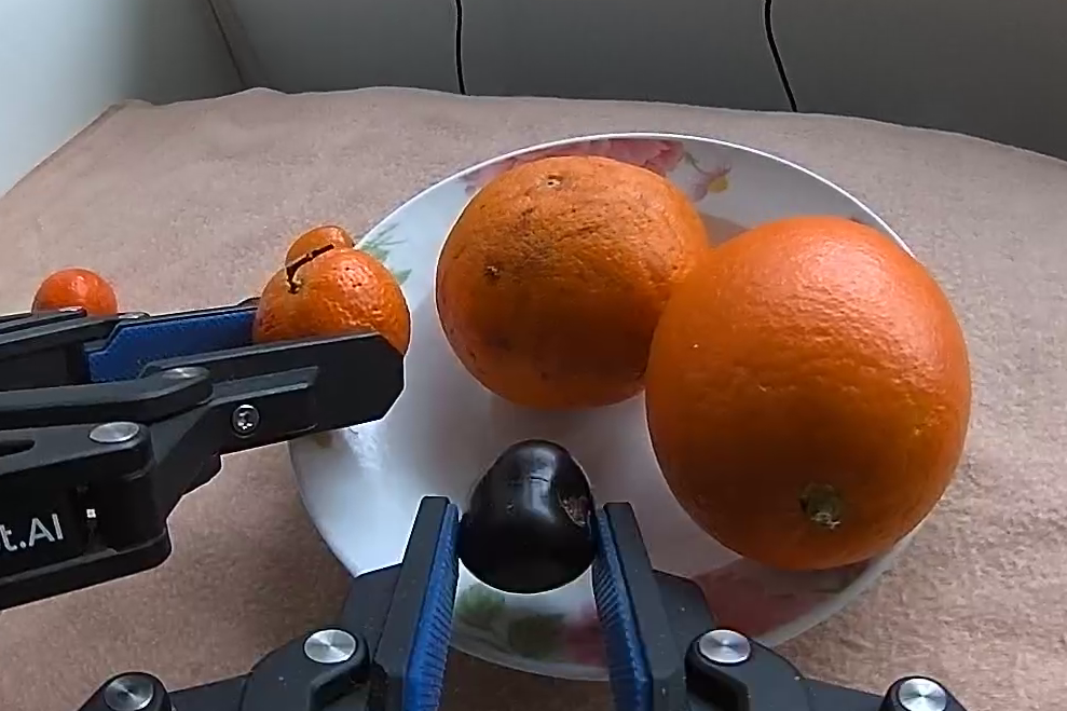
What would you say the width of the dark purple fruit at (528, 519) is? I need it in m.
approximately 0.023 meters
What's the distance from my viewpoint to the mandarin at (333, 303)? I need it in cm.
approximately 13.8 centimeters
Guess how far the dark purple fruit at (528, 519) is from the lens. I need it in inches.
approximately 4.3 inches
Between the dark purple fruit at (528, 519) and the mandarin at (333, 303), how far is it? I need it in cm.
approximately 6.3 centimeters
